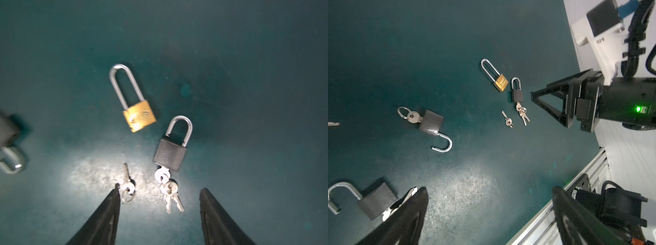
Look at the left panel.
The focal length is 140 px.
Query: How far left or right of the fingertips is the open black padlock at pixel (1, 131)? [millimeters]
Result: 183 mm to the left.
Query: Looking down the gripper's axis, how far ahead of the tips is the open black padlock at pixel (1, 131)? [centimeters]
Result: 8 cm.
